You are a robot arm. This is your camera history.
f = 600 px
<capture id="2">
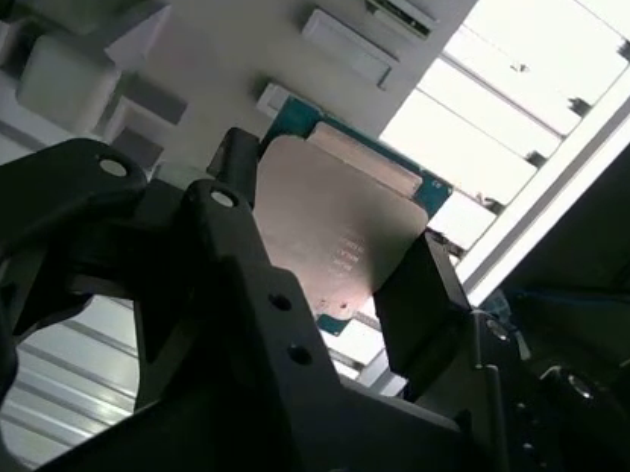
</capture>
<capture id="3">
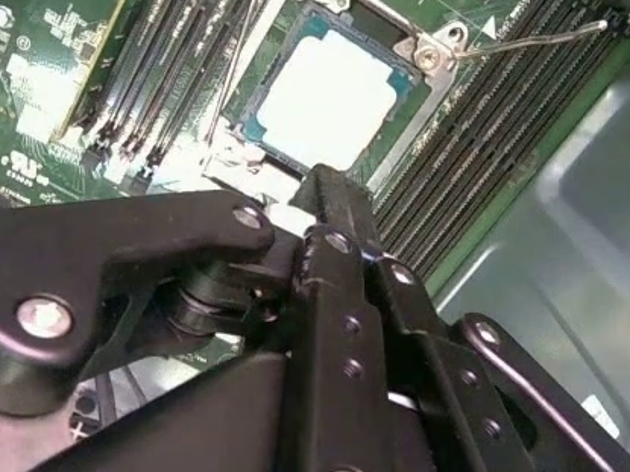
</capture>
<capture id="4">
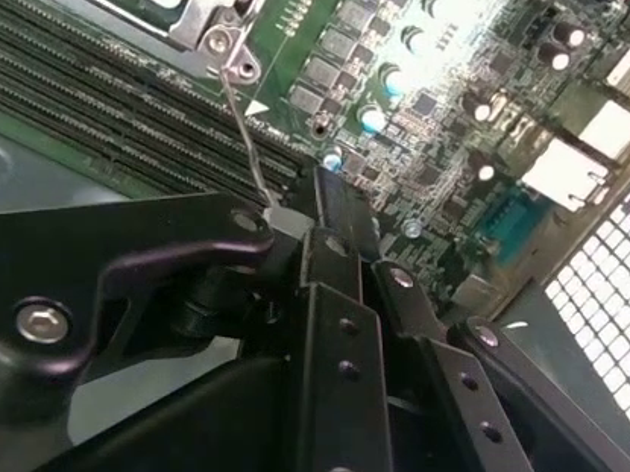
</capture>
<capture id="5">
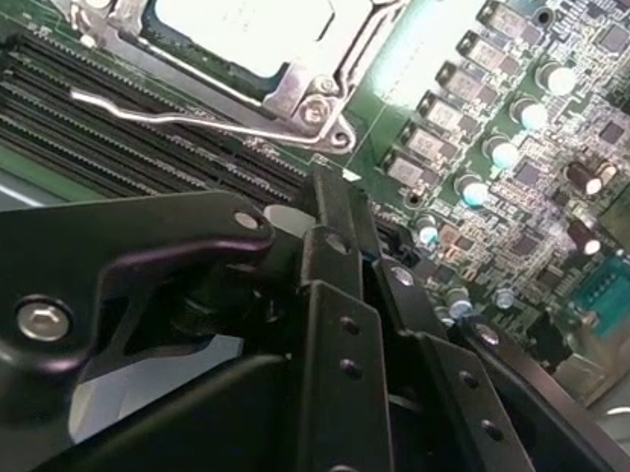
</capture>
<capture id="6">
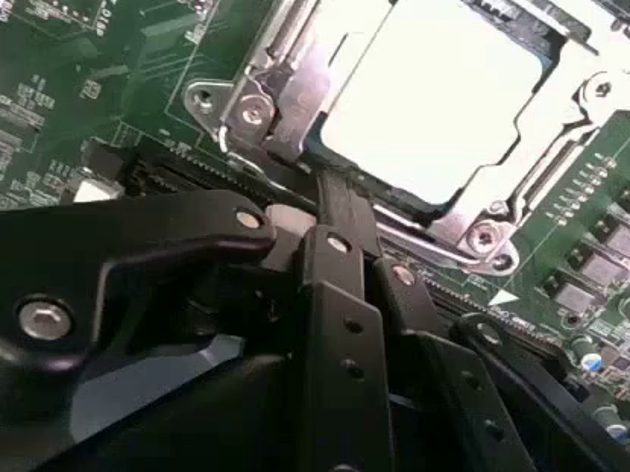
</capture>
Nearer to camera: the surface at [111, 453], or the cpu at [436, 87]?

The surface at [111, 453]

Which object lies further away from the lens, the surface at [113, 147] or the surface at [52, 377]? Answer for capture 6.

The surface at [113, 147]

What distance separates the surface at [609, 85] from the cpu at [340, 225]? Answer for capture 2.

Around 29.4 cm

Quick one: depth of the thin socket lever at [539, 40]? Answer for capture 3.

Around 22.8 cm

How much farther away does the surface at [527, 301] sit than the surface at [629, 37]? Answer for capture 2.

Around 101.9 cm

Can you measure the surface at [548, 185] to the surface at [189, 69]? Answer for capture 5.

Around 12.3 cm

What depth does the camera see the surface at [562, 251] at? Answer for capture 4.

Around 20.3 cm

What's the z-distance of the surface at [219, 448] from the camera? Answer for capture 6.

Around 7.0 cm

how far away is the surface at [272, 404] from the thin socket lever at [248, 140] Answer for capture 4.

Around 14.7 cm

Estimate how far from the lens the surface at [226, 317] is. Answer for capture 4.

Around 11.0 cm

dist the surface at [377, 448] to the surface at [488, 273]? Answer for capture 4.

Around 16.7 cm

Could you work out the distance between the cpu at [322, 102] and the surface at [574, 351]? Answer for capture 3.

Around 12.5 cm

